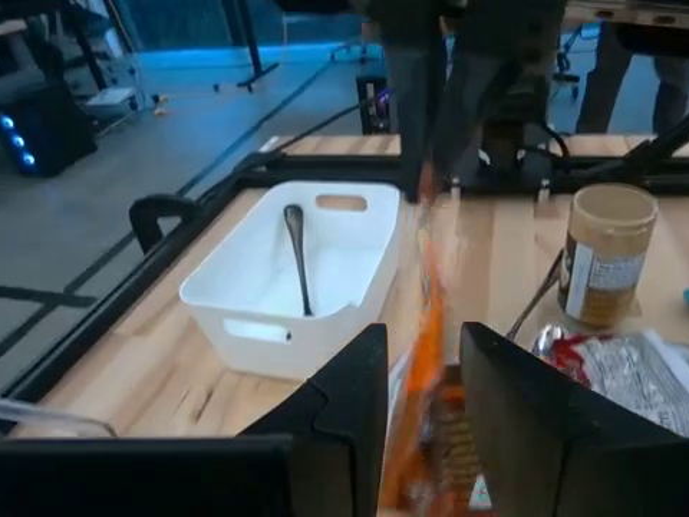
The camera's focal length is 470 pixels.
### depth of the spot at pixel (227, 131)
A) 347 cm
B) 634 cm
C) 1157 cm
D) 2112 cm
A) 347 cm

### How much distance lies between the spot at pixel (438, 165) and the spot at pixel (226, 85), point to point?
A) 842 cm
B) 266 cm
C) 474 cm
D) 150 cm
C) 474 cm

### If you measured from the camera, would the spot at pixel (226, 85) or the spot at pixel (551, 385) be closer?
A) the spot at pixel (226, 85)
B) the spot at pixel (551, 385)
B) the spot at pixel (551, 385)

